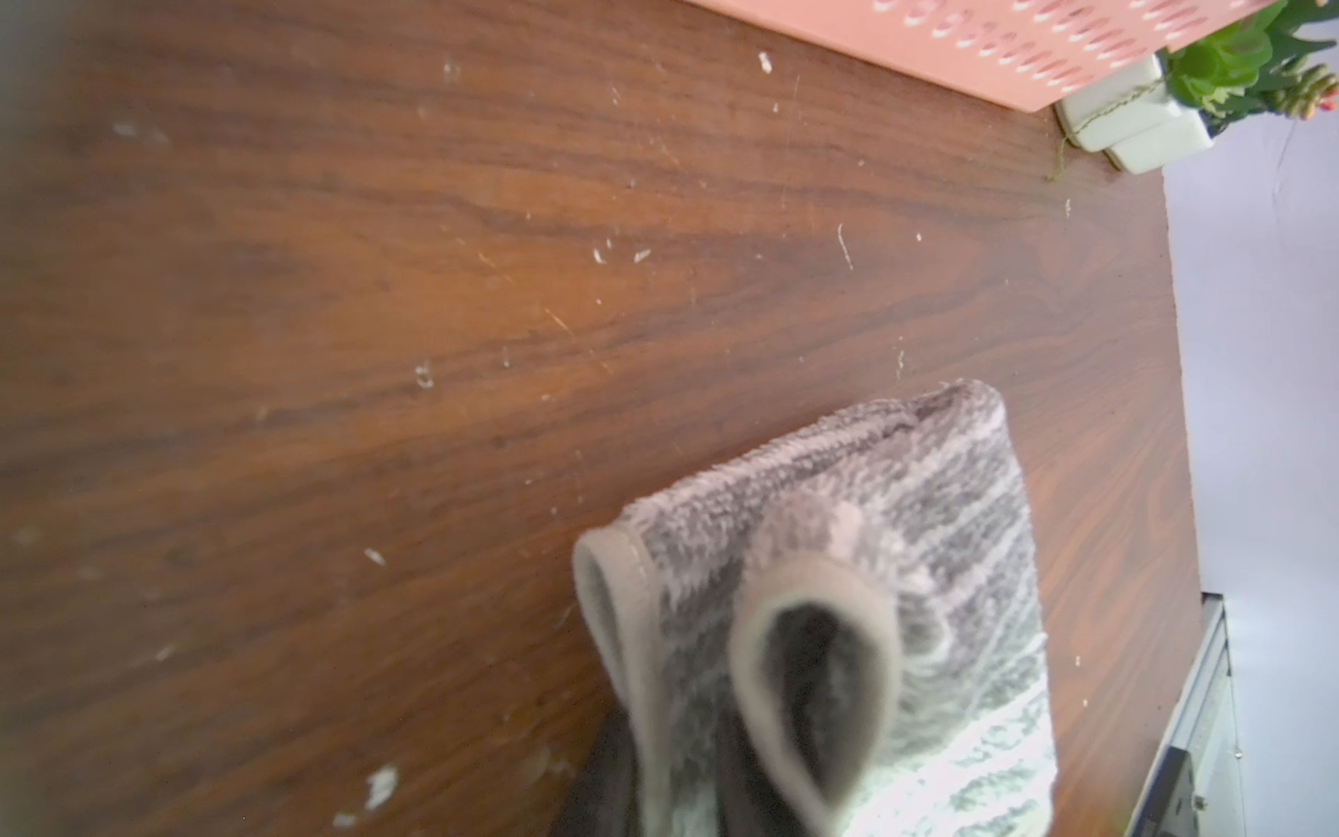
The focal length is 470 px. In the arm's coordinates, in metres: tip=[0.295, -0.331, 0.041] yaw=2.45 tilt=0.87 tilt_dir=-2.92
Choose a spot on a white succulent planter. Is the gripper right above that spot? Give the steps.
White succulent planter: at (1146, 129)
Where the gripper would land: (669, 703)
Gap right in the image: about 0.264 m
Gap up in the image: about 0.222 m
Image right, in the arm's axes = (cos(yaw), sin(yaw)) = (cos(2.45), sin(2.45)) = (-0.770, 0.638)
Image up, in the arm's axes = (-sin(yaw), cos(yaw)) = (-0.638, -0.770)
Move = gap right * image right + gap up * image up = 0.264 * (-0.770, 0.638) + 0.222 * (-0.638, -0.770) = (-0.345, -0.003) m
New position = tip + move = (0.295, -0.331) + (-0.345, -0.003) = (-0.050, -0.334) m
Length of the move = sqrt((-0.345)^2 + (-0.003)^2) = 0.345 m
Lined up (within 0.02 m)? 0.345 >= 0.02, so no
